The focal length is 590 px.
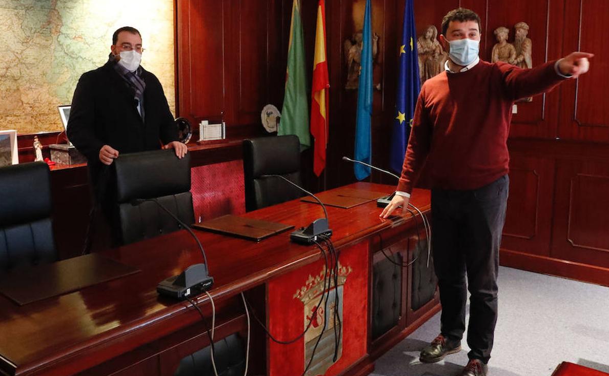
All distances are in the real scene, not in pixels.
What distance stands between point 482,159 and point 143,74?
1.84 m

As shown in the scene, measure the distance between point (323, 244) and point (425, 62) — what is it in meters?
2.69

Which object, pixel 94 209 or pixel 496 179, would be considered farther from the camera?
pixel 94 209

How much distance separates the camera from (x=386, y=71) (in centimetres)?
466

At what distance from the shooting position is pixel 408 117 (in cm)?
445

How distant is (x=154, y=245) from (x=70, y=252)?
5.41 ft

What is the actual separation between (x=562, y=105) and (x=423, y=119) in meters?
1.84

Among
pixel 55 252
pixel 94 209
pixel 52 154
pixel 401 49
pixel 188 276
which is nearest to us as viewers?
pixel 188 276

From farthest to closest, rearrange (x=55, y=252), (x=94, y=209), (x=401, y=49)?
(x=401, y=49)
(x=94, y=209)
(x=55, y=252)

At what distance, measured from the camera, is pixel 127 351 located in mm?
1576

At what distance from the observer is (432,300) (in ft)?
10.6

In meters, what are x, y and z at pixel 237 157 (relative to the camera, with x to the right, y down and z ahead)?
(-0.52, -0.23, 4.54)

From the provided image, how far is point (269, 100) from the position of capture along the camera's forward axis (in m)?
5.14

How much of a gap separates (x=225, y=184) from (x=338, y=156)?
3.50 feet

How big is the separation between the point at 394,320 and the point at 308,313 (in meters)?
0.81

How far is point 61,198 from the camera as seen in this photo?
11.2 ft

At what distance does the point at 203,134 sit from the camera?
443cm

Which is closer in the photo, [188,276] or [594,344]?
[188,276]

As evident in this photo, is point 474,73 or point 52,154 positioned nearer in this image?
point 474,73

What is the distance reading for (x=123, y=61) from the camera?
3.05 m

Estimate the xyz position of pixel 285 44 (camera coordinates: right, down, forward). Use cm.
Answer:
(-16, -124, 515)

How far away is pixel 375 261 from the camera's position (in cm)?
262

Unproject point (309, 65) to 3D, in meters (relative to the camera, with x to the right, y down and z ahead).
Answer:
(0.04, -1.05, 5.08)
